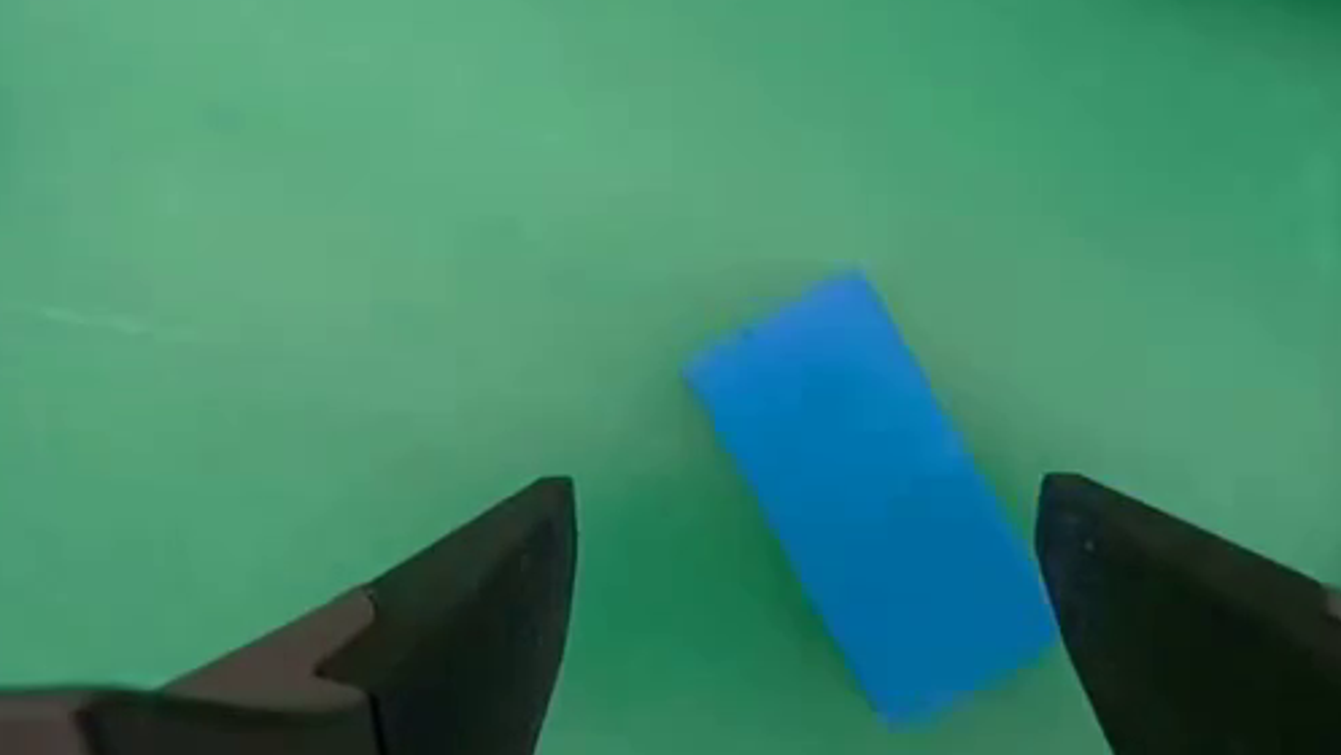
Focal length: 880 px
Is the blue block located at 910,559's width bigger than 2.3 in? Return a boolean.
false

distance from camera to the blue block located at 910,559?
12 cm

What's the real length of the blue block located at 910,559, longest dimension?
6 cm

